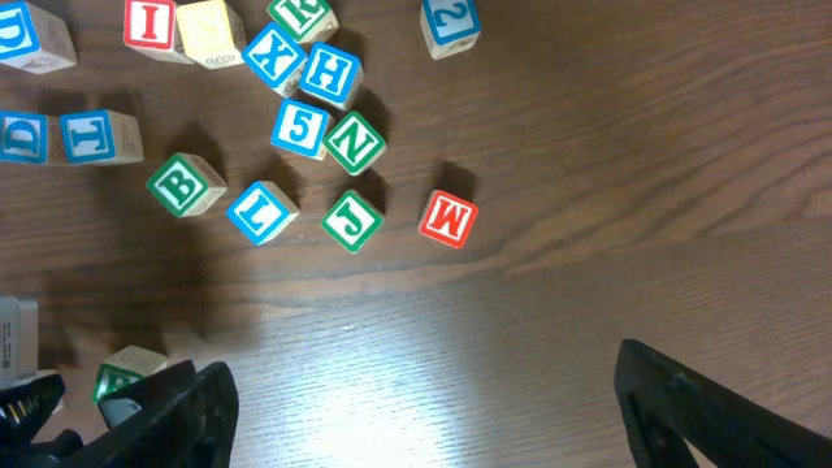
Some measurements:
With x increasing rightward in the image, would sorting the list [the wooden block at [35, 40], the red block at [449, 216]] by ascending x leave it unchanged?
yes
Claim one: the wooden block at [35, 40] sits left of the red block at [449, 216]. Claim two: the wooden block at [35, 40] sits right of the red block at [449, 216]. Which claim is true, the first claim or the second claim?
the first claim
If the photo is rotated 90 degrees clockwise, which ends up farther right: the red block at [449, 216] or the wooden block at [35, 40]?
the wooden block
